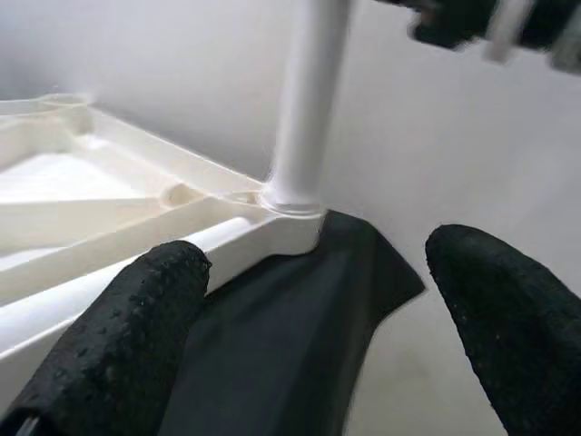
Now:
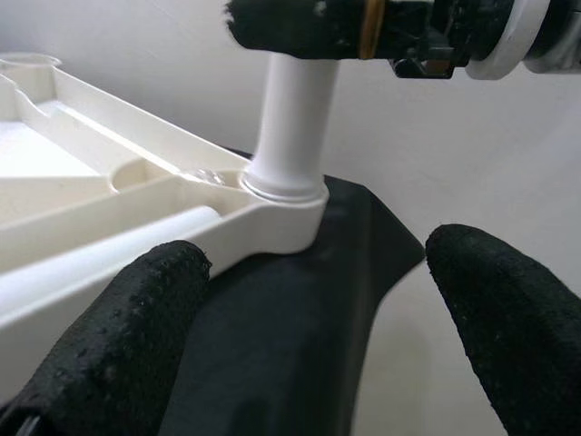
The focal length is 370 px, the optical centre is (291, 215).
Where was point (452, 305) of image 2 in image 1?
on the gripper
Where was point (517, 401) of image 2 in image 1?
on the gripper
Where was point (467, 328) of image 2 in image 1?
on the gripper
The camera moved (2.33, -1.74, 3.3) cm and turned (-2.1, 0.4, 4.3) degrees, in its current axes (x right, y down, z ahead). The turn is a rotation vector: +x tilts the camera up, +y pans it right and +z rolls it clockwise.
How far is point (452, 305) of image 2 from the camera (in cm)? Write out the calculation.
Match in image 1: it moves with the camera, so can't triangulate
Depth by eye ~ 8.8 cm
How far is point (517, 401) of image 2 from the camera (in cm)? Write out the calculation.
Match in image 1: it moves with the camera, so can't triangulate
Depth by eye ~ 6.7 cm
